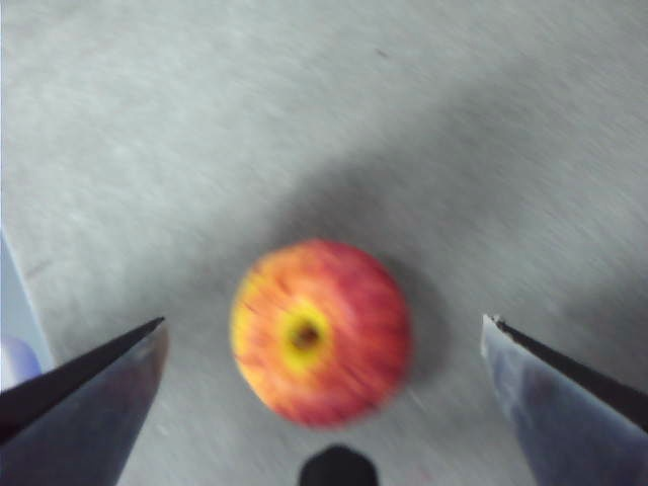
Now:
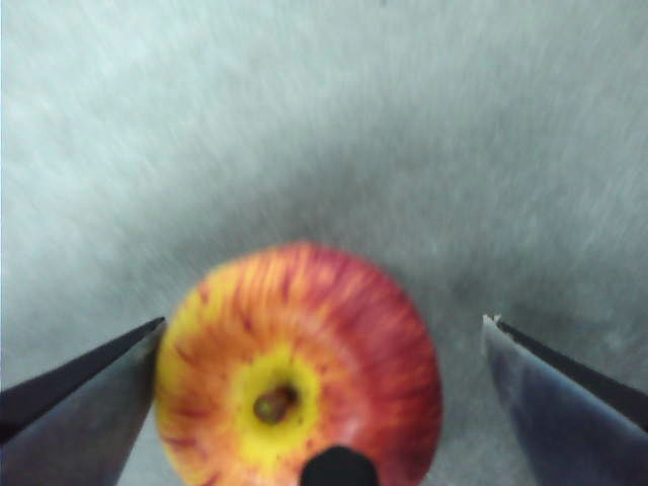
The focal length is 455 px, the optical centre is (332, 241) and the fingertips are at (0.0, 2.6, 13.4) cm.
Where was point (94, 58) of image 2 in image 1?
[173, 108]
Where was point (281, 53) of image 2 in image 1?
[308, 99]
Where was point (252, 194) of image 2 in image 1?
[290, 207]
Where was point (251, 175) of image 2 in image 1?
[288, 192]
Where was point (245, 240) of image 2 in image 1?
[286, 240]
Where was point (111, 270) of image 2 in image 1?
[195, 264]
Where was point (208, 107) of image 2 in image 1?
[256, 143]
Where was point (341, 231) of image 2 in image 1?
[356, 233]
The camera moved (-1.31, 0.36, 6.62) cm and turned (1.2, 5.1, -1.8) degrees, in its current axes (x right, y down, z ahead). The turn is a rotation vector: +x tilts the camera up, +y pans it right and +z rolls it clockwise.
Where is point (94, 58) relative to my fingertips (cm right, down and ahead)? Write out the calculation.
Match in image 1: (173, 108)
Lens distortion: small
Corrected for the turn = (173, 108) rotated by (-1.2, -5.1, 1.8) degrees = (131, 108)
Shift in y = 108 - 58 = 50 px
Pixels from centre = 108 - 241 = -133 px
Depth = (focal length * move down - pixels from centre * move ahead) / shift = (455 * 0.36 - (-133) * 6.62) / 50 = (163.8 - (-880.46)) / 50 = 1044.26 / 50 = 20.9 cm
Right of the camera = (x - centre x) * depth / focal length = (94 - 332) * 20.9 / 455 = -10.9 cm
Down from the camera = (y - centre y) * depth / focal length = (58 - 241) * 20.9 / 455 = -8.4 cm
Offset = (right, down, depth) - fingertips = (-10.9, -8.4, 20.9) - (0.0, 2.6, 13.4) = (-10.9, -11.0, 7.5) cm
Between the fingers? no
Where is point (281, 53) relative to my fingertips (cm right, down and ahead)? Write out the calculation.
Match in image 1: (308, 99)
Lens distortion: small
Corrected for the turn = (308, 99) rotated by (-1.2, -5.1, 1.8) degrees = (272, 107)
Shift in y = 107 - 53 = 54 px
Pixels from centre = 107 - 241 = -134 px
Depth = (focal length * move down - pixels from centre * move ahead) / shift = (455 * 0.36 - (-134) * 6.62) / 54 = (163.8 - (-887.08)) / 54 = 1050.88 / 54 = 19.5 cm
Right of the camera = (x - centre x) * depth / focal length = (281 - 332) * 19.5 / 455 = -2.2 cm
Down from the camera = (y - centre y) * depth / focal length = (53 - 241) * 19.5 / 455 = -8.1 cm
Offset = (right, down, depth) - fingertips = (-2.2, -8.1, 19.5) - (0.0, 2.6, 13.4) = (-2.2, -10.7, 6.1) cm
Between the fingers? no
